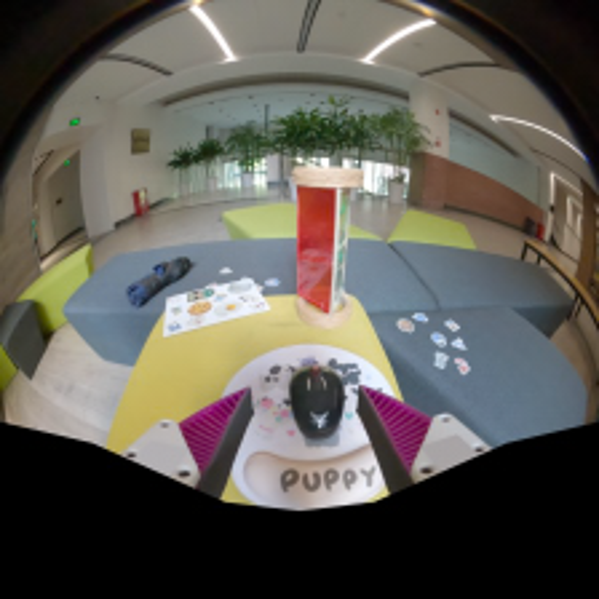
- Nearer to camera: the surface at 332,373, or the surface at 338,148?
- the surface at 332,373
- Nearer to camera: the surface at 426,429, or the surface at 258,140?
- the surface at 426,429
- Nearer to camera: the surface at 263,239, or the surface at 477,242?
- the surface at 263,239
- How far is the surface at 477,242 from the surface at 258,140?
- 5223 millimetres
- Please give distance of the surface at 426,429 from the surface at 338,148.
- 4183 millimetres
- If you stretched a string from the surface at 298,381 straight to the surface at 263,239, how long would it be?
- 726 millimetres
